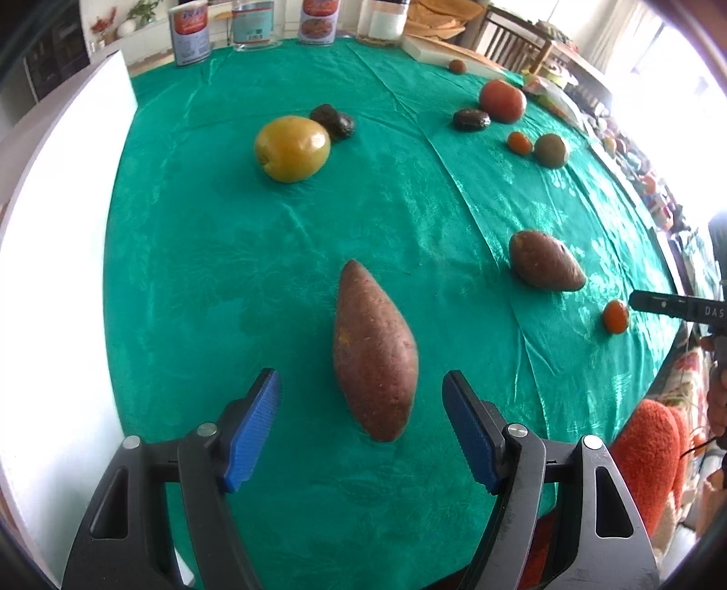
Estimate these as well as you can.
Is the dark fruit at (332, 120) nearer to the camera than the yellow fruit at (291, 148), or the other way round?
The yellow fruit.
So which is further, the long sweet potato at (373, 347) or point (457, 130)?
Point (457, 130).
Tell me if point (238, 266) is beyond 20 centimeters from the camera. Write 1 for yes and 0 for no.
0
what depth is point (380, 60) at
Approximately 31.3 centimeters.
